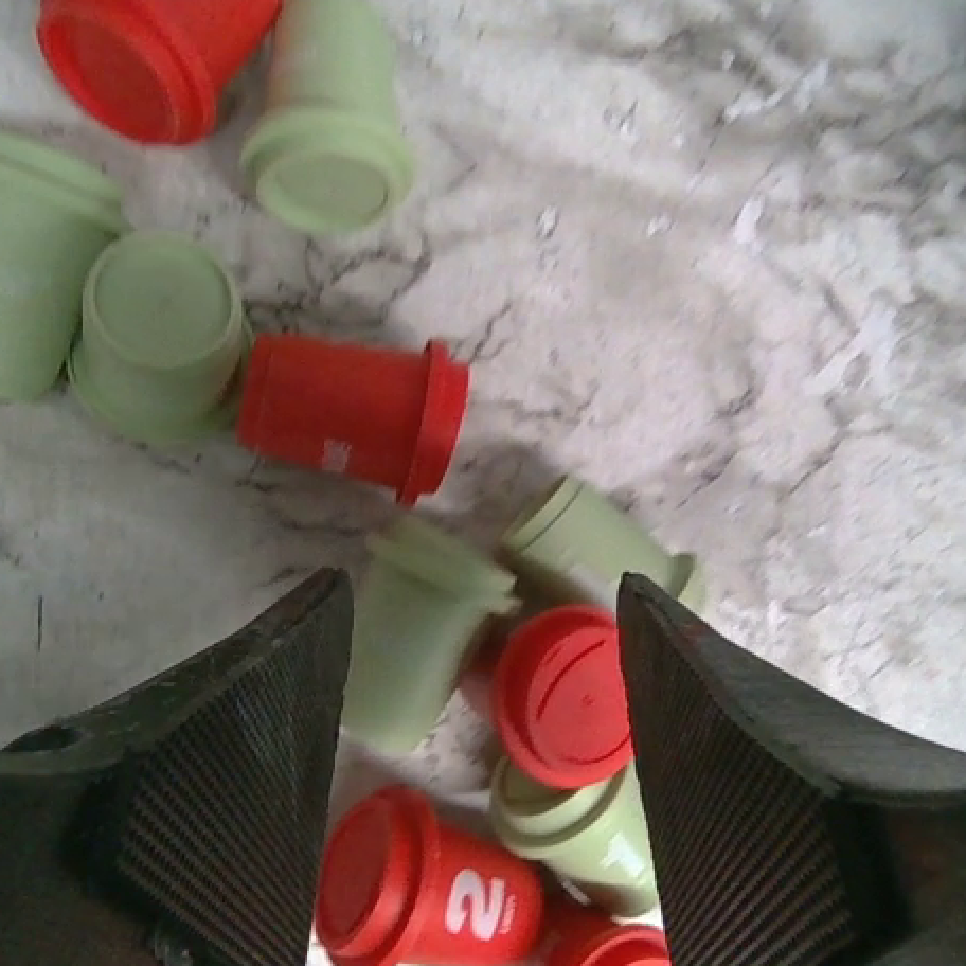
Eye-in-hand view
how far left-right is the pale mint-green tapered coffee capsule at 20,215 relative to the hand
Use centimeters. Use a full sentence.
Compared with the fingertips, the pale mint-green tapered coffee capsule at 20,215 sits off to the side by 7.3cm to the left.

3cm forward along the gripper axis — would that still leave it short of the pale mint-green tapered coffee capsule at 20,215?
Yes

